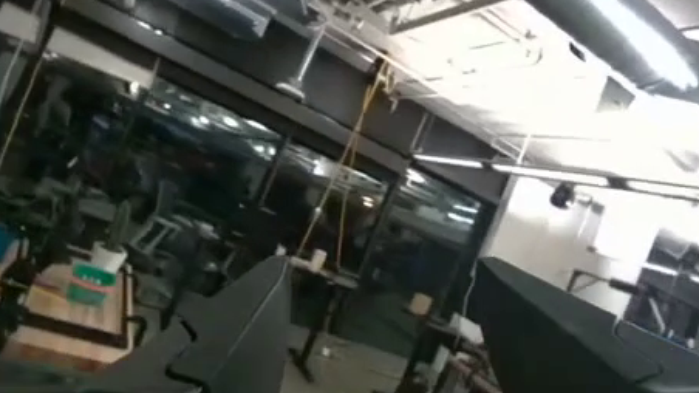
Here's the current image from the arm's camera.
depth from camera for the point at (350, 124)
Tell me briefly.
Around 4.44 metres.
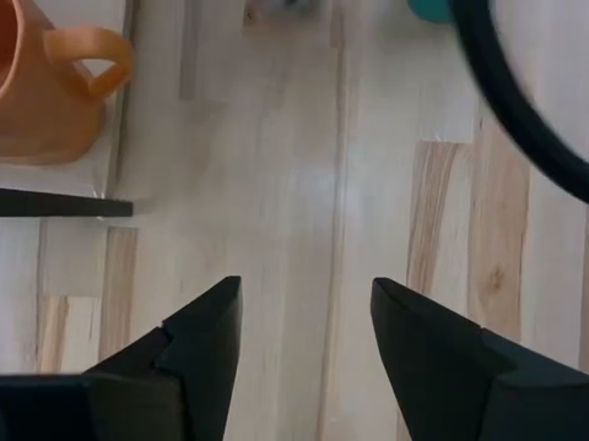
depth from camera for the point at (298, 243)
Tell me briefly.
Around 0.29 metres.
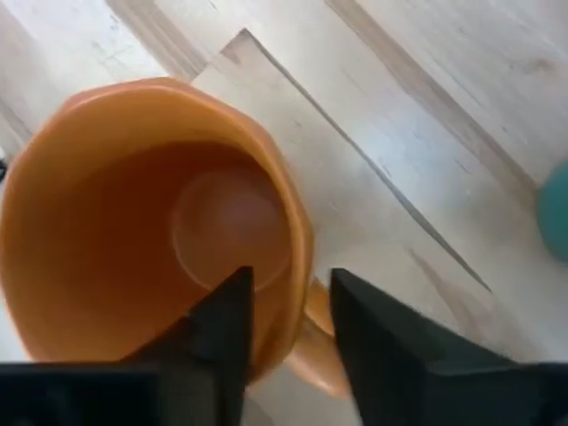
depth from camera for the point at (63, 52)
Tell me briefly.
Around 0.20 metres.
